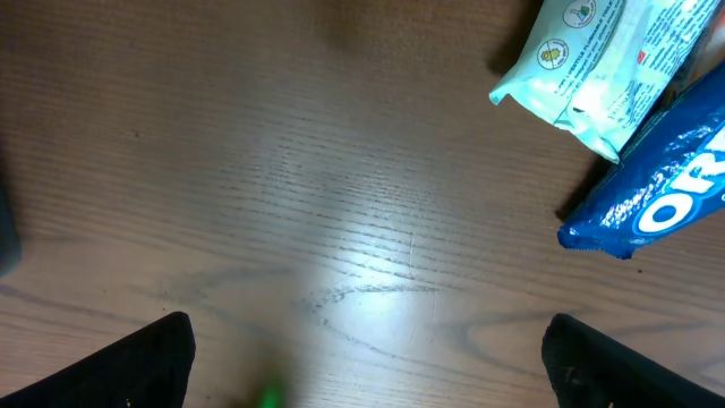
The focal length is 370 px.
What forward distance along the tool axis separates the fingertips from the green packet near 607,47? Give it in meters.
0.106 m along the approach axis.
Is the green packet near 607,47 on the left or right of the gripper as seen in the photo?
Right, I think.
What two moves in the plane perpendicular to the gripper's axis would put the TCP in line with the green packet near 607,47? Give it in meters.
Shift 0.109 m to the right and 0.064 m up.
